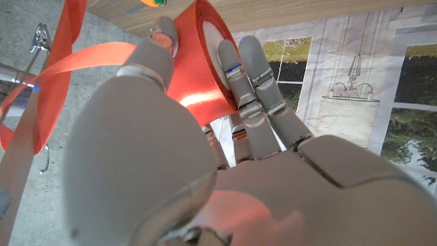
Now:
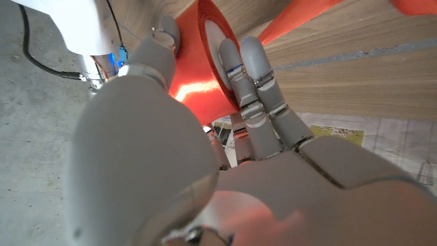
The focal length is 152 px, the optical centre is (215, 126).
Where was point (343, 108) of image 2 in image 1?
[293, 13]
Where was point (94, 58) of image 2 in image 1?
out of view
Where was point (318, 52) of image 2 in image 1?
out of view
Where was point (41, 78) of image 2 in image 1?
out of view
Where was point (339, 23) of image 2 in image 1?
out of view
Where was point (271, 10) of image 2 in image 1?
out of view
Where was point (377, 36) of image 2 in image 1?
out of view
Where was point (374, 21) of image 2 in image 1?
out of view
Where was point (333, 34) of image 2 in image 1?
out of view
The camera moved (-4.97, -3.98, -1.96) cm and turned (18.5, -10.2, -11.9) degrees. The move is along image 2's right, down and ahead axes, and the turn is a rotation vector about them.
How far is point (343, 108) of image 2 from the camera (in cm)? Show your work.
Same point in image 1: (293, 13)
Lens distortion: small, but non-square pixels can throw off triangulation
Depth by eye ≈ 47.0 cm
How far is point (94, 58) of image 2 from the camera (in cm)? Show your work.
Same point in image 1: out of view, so can't triangulate
Depth by eye ≈ 27.2 cm
